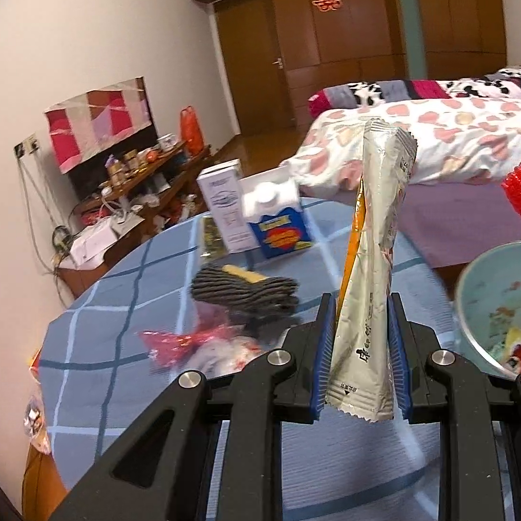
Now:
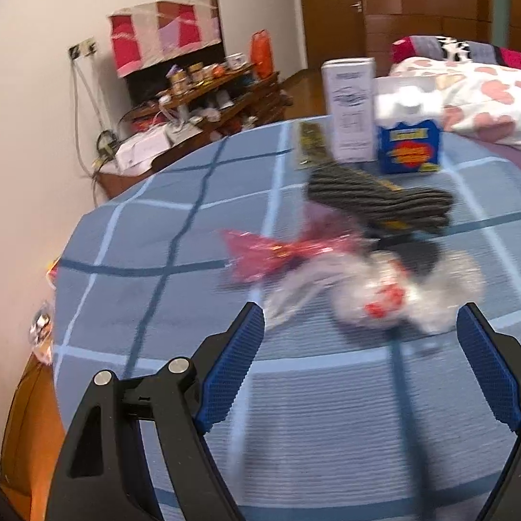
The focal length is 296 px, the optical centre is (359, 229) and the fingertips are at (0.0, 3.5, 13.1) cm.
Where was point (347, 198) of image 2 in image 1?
[217, 297]
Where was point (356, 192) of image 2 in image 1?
[222, 291]
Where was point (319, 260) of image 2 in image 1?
[205, 347]
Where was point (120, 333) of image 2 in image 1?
[91, 412]
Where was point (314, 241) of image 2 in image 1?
[204, 332]
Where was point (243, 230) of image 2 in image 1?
[158, 328]
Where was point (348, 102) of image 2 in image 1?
[225, 203]
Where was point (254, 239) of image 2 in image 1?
[162, 336]
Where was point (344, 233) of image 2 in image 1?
[222, 323]
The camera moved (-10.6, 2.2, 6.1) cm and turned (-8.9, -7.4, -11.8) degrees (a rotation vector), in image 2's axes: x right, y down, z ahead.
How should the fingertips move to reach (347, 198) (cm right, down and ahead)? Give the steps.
In image 1: (217, 297)
Lens distortion: too large to triangulate
Depth: about 23.4 cm
Right of the camera = (x - centre x) * depth / focal length = (347 - 359) * 23.4 / 296 = -0.9 cm
Down from the camera = (y - centre y) * depth / focal length = (198 - 229) * 23.4 / 296 = -2.5 cm
Offset = (right, down, depth) - fingertips = (-0.9, -2.5, 23.4) - (0.0, 3.5, 13.1) = (-0.9, -6.0, 10.3) cm
Between the fingers? no
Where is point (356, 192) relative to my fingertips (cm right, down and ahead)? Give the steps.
In image 1: (222, 291)
Lens distortion: too large to triangulate
Depth: about 23.2 cm
Right of the camera = (x - centre x) * depth / focal length = (356 - 359) * 23.2 / 296 = -0.2 cm
Down from the camera = (y - centre y) * depth / focal length = (192 - 229) * 23.2 / 296 = -2.9 cm
Offset = (right, down, depth) - fingertips = (-0.2, -2.9, 23.2) - (0.0, 3.5, 13.1) = (-0.2, -6.4, 10.1) cm
Between the fingers? no
